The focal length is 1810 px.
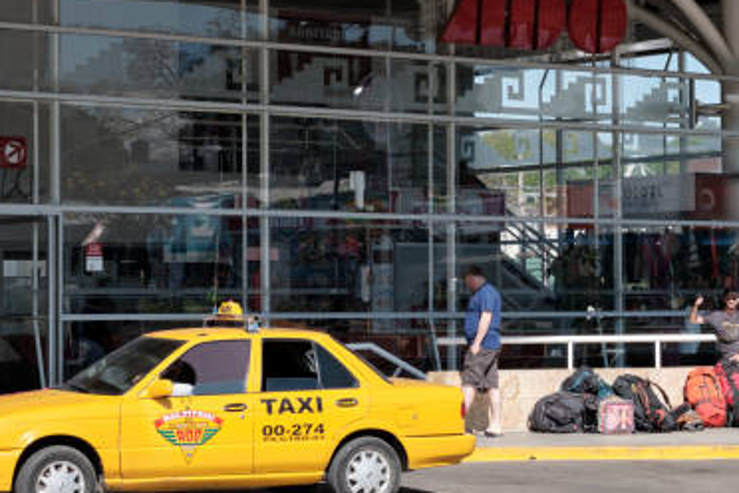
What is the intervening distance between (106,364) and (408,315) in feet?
32.0

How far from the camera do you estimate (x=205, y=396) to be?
1375 cm

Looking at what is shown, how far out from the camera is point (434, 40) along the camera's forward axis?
2476cm

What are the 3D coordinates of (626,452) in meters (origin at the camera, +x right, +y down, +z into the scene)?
(2.70, 2.16, 19.14)

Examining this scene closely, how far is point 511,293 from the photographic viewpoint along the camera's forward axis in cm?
2481

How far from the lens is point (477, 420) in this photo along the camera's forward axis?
820 inches

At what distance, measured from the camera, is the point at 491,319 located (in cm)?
1987

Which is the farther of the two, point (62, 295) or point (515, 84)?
point (515, 84)

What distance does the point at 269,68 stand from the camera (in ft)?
76.4

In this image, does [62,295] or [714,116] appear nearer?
[62,295]

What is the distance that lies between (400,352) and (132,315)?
153 inches

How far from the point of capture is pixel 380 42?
2431cm

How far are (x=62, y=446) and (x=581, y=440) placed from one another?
329 inches

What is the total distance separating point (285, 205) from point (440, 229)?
7.88ft

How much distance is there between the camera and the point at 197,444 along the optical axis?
13.6 metres

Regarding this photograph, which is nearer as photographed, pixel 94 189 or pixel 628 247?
pixel 94 189

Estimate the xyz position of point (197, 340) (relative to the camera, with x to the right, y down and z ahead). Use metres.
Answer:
(-1.33, 0.73, 14.00)

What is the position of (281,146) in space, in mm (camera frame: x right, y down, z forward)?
(-1132, -1284, 23131)

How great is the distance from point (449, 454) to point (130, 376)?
2.64m

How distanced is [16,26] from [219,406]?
908 cm

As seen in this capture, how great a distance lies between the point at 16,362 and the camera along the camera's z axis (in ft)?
71.0
